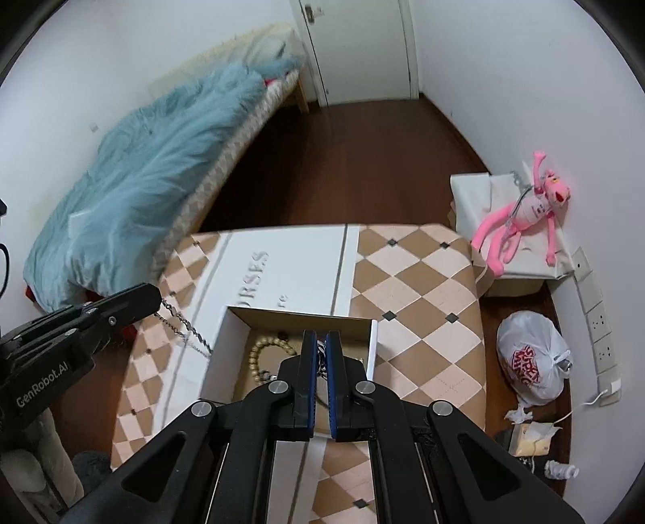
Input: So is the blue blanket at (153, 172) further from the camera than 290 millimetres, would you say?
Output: Yep
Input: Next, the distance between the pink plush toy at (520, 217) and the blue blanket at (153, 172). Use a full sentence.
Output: The direct distance between the pink plush toy at (520, 217) and the blue blanket at (153, 172) works out to 1044 millimetres.
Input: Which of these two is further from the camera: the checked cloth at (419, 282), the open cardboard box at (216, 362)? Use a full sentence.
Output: Between the checked cloth at (419, 282) and the open cardboard box at (216, 362), the one lying at greater depth is the checked cloth.
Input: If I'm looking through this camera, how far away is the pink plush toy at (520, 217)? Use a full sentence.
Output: The distance from the camera to the pink plush toy at (520, 217) is 563 millimetres.
